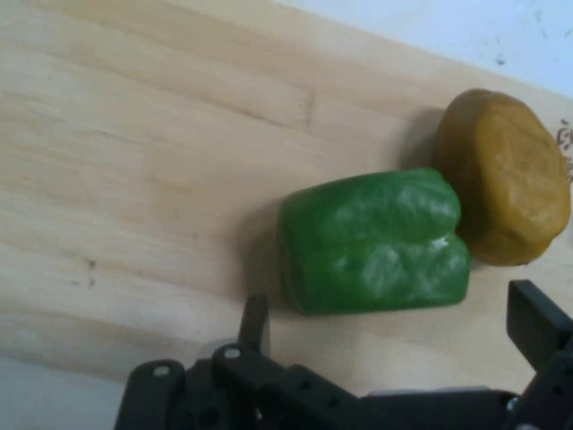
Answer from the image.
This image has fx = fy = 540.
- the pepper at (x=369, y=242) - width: 75mm
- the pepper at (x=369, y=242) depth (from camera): 224mm
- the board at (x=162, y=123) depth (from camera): 271mm
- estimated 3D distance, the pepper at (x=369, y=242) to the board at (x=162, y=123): 122mm
